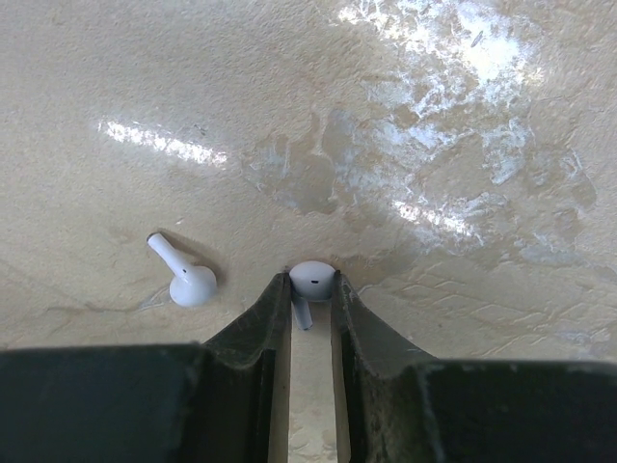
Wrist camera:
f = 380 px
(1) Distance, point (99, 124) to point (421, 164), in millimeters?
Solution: Just about 111 mm.
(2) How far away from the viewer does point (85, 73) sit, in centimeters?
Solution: About 12.2 cm from the camera.
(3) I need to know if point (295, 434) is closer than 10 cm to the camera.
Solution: Nope
